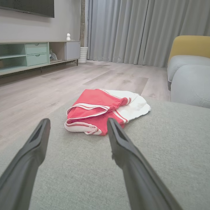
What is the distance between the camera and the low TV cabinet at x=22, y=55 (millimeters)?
Around 1734 mm.
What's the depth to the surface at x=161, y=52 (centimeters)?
Around 353.4 cm.
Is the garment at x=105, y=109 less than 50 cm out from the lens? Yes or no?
Yes.
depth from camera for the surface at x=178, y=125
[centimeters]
Around 33.9 cm.
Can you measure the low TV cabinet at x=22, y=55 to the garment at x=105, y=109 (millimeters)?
Around 1916 mm.
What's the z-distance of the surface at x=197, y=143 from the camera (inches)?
Around 11.3 in.
